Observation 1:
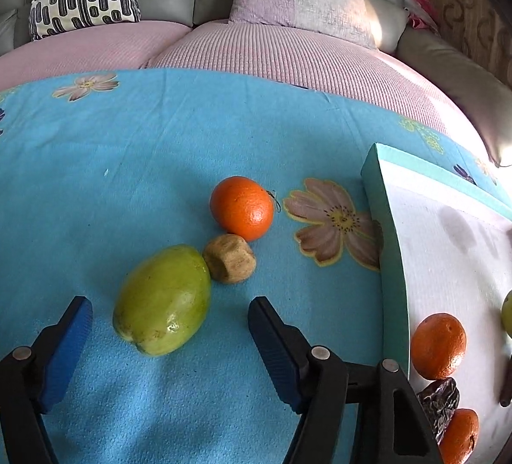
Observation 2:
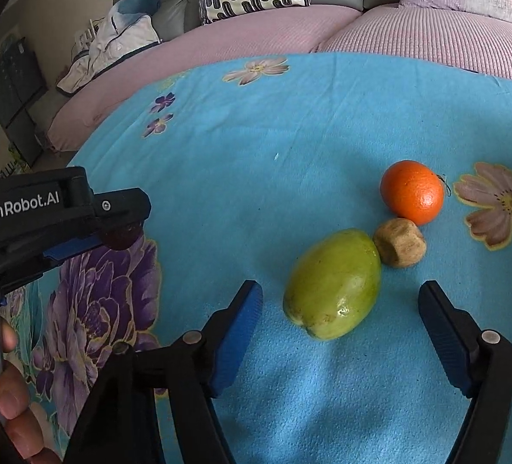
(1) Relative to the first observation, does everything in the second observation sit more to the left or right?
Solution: Right.
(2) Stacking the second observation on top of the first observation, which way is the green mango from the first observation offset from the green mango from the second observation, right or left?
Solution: Left.
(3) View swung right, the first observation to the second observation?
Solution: No.
